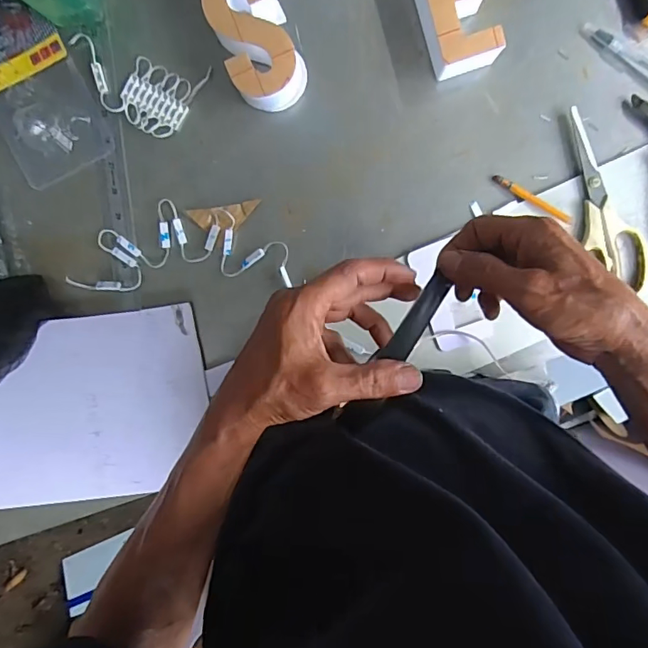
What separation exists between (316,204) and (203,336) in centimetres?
18.2

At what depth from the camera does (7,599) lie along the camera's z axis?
1446 mm

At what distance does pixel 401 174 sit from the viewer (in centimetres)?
48.8

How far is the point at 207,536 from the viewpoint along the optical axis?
33.7cm

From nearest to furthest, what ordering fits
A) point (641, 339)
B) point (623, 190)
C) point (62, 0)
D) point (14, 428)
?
point (641, 339)
point (62, 0)
point (623, 190)
point (14, 428)

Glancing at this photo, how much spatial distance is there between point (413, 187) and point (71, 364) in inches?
15.52

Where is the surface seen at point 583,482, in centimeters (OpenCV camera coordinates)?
(15.4, 9.4, 29.0)

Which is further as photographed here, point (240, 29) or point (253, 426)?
point (240, 29)

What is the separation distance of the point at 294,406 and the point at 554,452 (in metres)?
0.171

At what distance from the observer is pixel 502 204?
47.9cm

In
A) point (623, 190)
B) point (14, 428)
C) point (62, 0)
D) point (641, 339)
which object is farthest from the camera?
point (14, 428)

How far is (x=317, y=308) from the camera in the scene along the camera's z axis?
0.310 metres

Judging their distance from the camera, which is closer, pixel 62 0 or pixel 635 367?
pixel 635 367

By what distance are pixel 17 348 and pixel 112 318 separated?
3.86 inches

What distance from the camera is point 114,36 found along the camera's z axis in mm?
484

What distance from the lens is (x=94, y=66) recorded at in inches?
18.78

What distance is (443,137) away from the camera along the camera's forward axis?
1.577 ft

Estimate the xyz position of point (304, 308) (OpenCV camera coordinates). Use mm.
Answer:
(-12, -10, 308)

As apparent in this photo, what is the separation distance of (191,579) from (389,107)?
1.445 feet

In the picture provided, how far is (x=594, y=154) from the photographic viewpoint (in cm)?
46.7

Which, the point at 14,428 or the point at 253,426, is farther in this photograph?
the point at 14,428

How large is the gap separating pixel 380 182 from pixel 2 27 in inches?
15.95

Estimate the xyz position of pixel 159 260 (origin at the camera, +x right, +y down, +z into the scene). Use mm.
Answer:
(-171, -66, 509)
